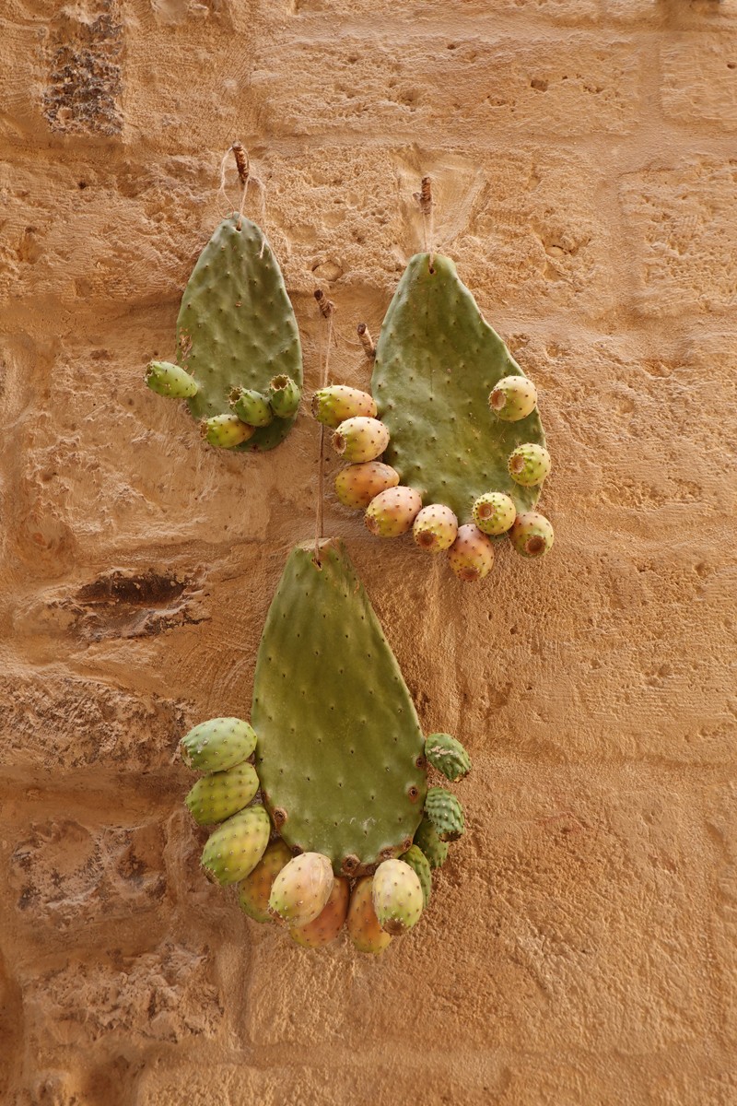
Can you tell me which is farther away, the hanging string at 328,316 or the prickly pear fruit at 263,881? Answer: the hanging string
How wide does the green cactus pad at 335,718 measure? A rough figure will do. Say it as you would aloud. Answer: fifteen centimetres
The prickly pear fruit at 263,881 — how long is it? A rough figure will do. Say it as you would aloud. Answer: seven centimetres
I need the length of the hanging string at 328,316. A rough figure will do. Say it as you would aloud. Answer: twenty-nine centimetres
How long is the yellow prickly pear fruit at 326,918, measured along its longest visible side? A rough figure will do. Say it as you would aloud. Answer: seven centimetres
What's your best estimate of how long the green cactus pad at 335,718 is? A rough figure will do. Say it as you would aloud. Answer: thirty-one centimetres
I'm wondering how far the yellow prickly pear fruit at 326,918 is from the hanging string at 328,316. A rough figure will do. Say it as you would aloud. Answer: sixty centimetres
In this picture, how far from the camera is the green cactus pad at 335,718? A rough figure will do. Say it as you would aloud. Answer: eighty-nine centimetres
